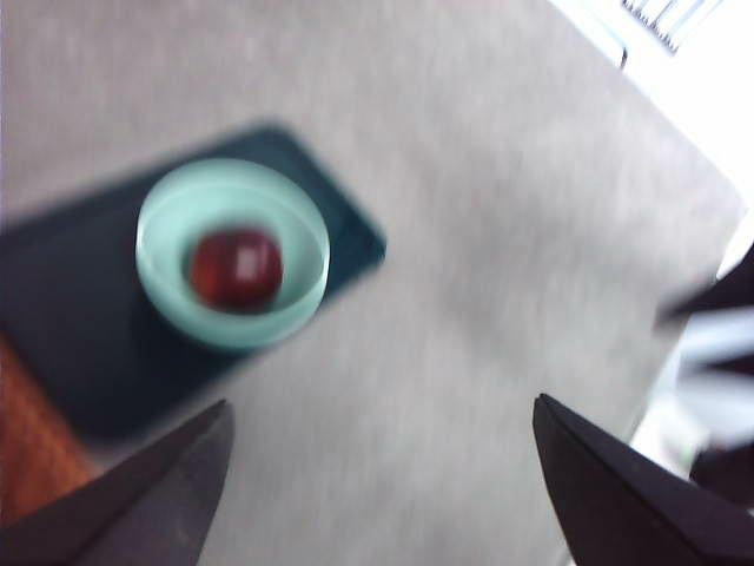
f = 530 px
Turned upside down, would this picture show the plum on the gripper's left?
no

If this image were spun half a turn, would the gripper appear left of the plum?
yes

